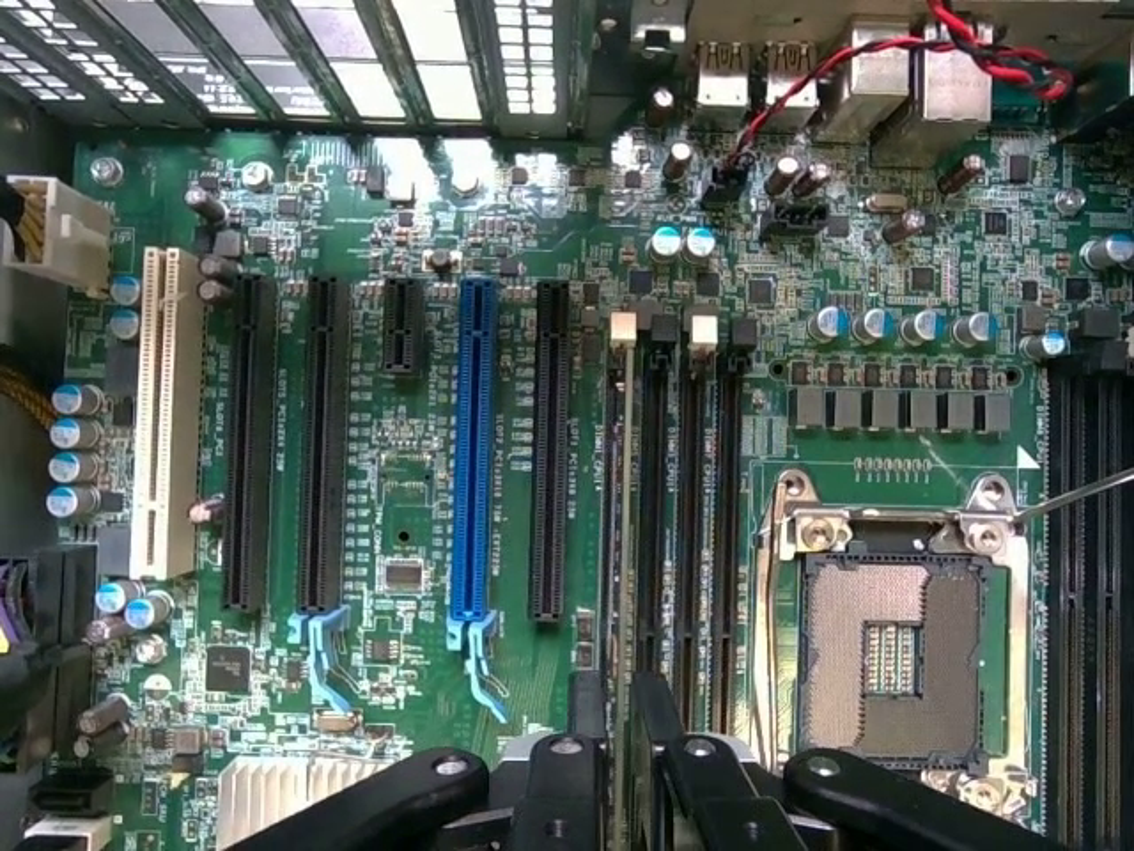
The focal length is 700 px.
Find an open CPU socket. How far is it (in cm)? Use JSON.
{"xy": [886, 656], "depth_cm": 19.1}
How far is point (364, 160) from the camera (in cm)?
19.5
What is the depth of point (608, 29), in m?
0.174
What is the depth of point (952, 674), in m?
0.191
